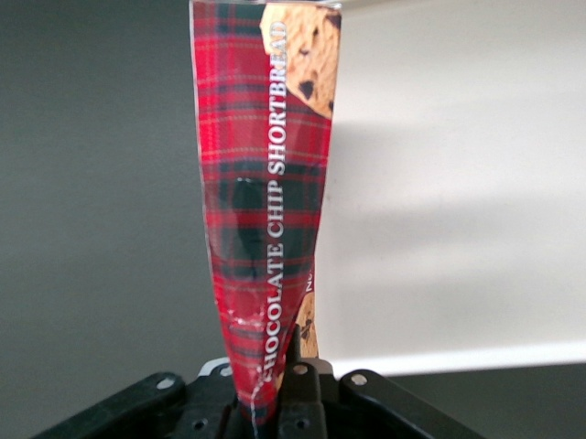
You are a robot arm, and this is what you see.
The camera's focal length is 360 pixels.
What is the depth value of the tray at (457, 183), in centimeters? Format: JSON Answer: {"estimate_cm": 25.1}
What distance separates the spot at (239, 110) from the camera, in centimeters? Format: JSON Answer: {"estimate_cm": 7.8}
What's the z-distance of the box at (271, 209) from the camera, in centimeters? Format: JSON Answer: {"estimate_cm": 8.3}
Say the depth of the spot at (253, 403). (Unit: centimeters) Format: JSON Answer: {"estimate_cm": 9.1}
